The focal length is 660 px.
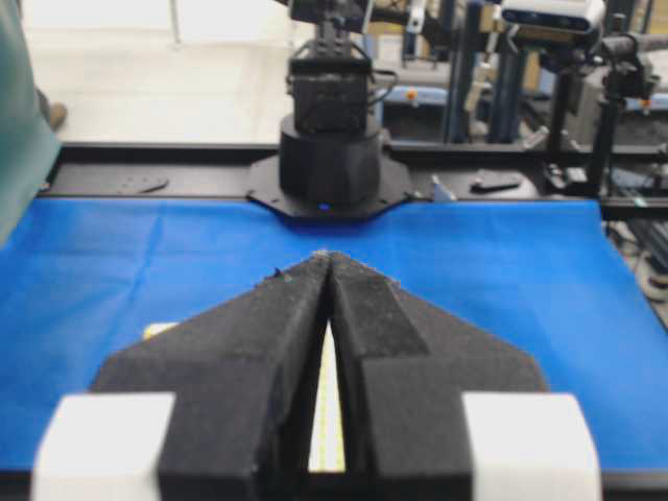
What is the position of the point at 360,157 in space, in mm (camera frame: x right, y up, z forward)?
(40, 93, 691)

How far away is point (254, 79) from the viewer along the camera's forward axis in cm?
361.4

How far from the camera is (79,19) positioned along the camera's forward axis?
4005 mm

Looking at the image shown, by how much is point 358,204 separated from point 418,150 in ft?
0.55

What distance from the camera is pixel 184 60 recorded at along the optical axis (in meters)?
3.89

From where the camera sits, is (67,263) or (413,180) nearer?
(67,263)

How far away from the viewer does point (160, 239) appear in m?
0.68

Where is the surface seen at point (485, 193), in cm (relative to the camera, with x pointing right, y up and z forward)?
(19.1, 6.1, 77.6)

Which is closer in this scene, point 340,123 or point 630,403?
point 630,403

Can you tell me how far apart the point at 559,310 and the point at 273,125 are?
3039mm

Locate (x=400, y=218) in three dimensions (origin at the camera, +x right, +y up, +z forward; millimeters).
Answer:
(85, 30, 721)

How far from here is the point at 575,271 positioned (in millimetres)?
637

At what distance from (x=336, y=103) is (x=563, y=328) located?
0.58 metres

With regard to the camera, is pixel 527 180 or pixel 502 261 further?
pixel 527 180

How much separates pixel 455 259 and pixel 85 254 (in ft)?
1.20

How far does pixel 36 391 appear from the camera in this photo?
0.09m

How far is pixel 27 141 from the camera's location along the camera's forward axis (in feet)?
2.19

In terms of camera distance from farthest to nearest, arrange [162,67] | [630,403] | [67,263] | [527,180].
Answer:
[162,67] > [527,180] > [67,263] > [630,403]

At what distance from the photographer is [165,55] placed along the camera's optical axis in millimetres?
3935

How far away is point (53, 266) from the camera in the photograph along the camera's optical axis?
63.8cm

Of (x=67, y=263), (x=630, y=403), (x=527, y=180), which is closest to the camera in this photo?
(x=630, y=403)

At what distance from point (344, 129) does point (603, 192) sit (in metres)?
0.31

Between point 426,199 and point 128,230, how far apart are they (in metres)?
0.33
